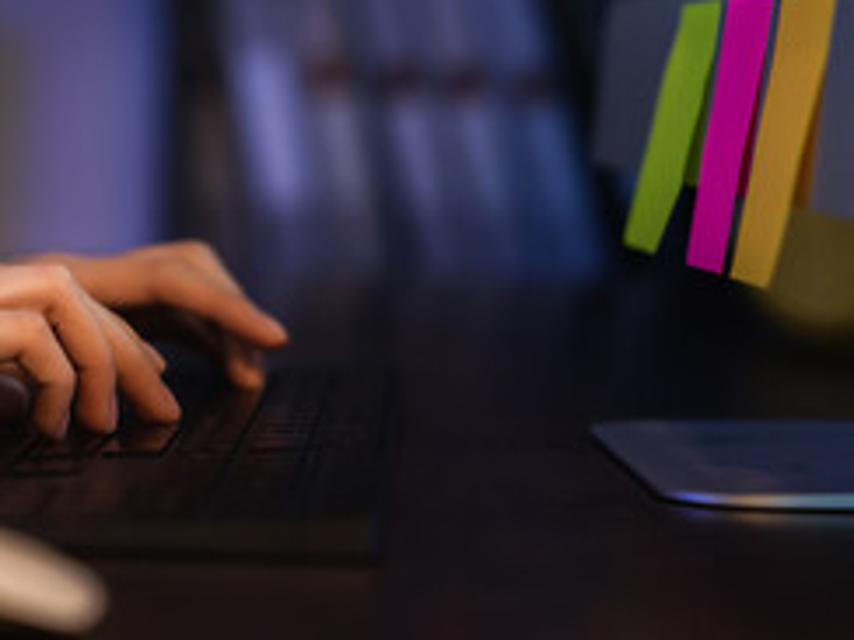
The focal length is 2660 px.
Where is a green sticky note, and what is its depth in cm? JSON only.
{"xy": [673, 124], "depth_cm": 72.5}
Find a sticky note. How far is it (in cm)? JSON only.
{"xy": [785, 127], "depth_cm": 63.9}
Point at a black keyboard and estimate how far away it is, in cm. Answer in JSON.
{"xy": [197, 473], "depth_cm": 63.9}
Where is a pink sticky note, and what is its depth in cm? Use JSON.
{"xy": [729, 127], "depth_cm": 67.1}
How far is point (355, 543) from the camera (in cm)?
58.6
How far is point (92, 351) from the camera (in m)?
0.697
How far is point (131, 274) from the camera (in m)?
0.840
